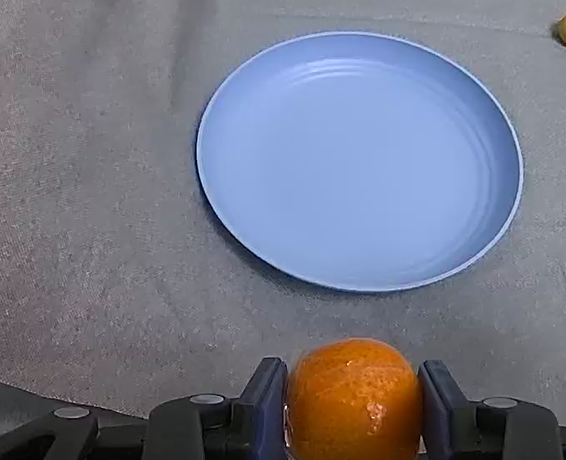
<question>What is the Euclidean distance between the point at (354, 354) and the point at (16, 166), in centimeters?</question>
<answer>Approximately 18.3 centimeters.</answer>
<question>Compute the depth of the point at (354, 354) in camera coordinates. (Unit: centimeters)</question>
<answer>Approximately 13.6 centimeters.</answer>
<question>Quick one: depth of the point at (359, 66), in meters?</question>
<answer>Approximately 0.423 meters.</answer>
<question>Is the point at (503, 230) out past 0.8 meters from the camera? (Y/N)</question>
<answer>N.</answer>
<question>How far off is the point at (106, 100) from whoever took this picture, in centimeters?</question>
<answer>Approximately 31.1 centimeters.</answer>
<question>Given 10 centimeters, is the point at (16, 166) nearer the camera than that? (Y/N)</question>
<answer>N.</answer>
